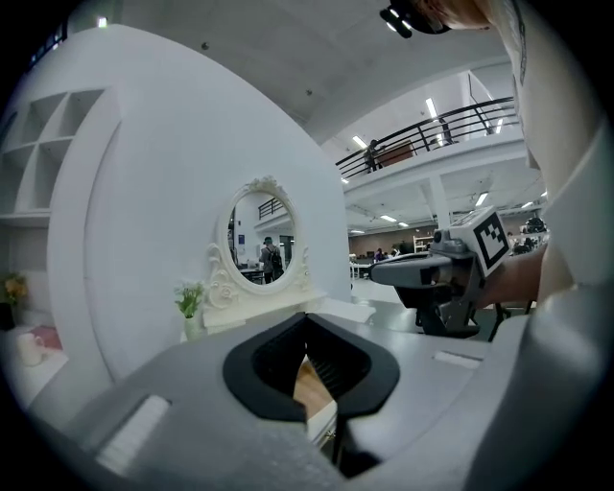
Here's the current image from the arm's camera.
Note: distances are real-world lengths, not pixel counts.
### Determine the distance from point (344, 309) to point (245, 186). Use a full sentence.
Measured in 3D, the distance from point (344, 309) to point (245, 186) is 99 centimeters.

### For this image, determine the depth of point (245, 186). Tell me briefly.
Along the camera's viewing axis, point (245, 186) is 79 centimeters out.

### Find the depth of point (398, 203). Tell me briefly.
The camera sees point (398, 203) at a depth of 409 centimeters.

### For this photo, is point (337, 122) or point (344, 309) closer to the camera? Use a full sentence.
For point (337, 122) versus point (344, 309), closer to the camera is point (344, 309).

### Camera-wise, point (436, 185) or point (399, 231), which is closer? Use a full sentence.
In the depth comparison of point (436, 185) and point (399, 231), the closer one is point (436, 185).

